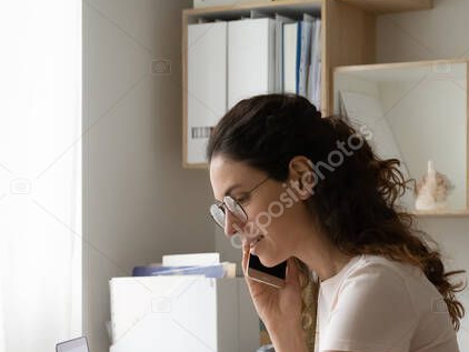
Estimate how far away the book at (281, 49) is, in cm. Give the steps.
Edges: (284, 16), (282, 92)
True size ≈ 19.5 cm
Size in the image = sqrt((284 - 282)^2 + (92 - 16)^2) = 76 px
Focal length ≈ 1120 px
Depth = focal length * true size / size in the image = 1120 * 19.5 / 76 = 287.4 cm
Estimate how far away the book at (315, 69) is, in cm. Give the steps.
Edges: (317, 18), (317, 108)
True size ≈ 22.9 cm
Size in the image = 108 - 18 = 90 px
Depth = focal length * true size / size in the image = 1120 * 22.9 / 90 = 285.0 cm
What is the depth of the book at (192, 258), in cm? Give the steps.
Edges: (161, 261), (221, 258)
True size ≈ 14.6 cm
Size in the image = sqrt((221 - 161)^2 + (261 - 258)^2) = 60 px
Depth = focal length * true size / size in the image = 1120 * 14.6 / 60 = 272.5 cm
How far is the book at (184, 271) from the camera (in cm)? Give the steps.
Edges: (133, 270), (235, 270)
True size ≈ 24.8 cm
Size in the image = 235 - 133 = 102 px
Depth = focal length * true size / size in the image = 1120 * 24.8 / 102 = 272.3 cm
